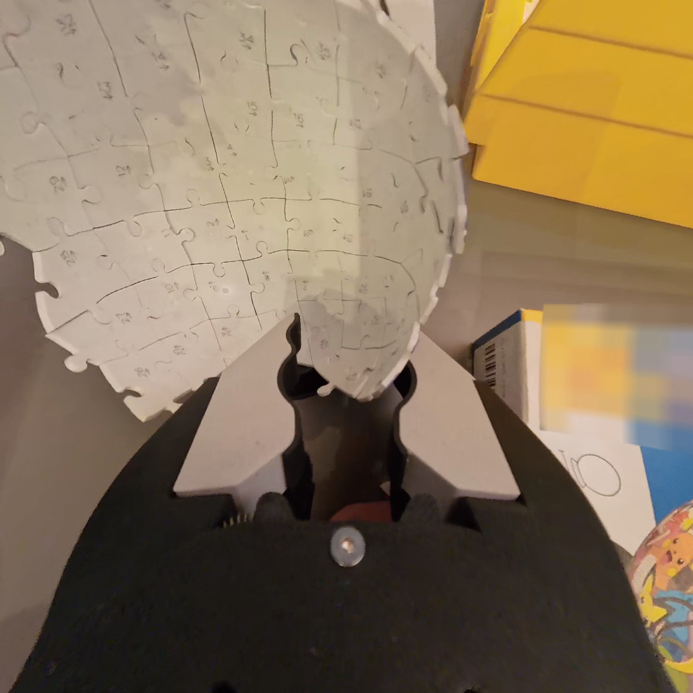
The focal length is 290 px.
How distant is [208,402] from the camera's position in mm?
83

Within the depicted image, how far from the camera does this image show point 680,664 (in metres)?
0.08

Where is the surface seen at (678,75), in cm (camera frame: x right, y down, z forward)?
(12.5, -10.2, 10.9)

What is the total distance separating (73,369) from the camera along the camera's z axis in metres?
0.11

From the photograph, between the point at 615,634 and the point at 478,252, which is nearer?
the point at 615,634

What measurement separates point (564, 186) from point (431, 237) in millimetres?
148

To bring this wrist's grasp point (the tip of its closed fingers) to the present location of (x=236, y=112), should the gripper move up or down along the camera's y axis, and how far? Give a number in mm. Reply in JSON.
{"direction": "up", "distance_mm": 67}

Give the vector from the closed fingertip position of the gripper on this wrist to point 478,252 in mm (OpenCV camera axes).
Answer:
(77, -41, 19)

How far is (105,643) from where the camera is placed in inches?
1.55

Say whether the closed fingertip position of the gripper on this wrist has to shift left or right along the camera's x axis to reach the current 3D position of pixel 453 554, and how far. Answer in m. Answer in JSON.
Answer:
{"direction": "right", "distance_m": 0.017}

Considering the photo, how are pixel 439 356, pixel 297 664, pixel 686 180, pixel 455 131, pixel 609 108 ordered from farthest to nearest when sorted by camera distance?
pixel 686 180
pixel 609 108
pixel 439 356
pixel 455 131
pixel 297 664

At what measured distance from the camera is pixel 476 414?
81 millimetres

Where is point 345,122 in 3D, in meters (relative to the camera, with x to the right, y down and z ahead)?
(0.000, -0.072, 0.093)

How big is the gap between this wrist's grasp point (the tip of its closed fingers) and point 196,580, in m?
0.12

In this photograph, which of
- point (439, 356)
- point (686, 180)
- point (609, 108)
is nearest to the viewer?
point (439, 356)

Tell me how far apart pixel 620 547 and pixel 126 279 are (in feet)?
0.66

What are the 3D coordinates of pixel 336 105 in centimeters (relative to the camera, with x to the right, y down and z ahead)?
(-0.3, -7.5, 9.0)

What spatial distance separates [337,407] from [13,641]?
0.548ft

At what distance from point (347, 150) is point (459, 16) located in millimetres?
239

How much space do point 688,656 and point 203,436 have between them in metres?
0.15

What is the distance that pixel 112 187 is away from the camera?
0.11 meters

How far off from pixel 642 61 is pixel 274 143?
0.14 m

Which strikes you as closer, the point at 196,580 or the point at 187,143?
the point at 196,580

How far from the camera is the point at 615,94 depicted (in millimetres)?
120

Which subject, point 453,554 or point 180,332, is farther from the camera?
point 180,332

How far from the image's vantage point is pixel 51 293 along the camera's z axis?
17.3cm

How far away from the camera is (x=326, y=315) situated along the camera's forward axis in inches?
5.50
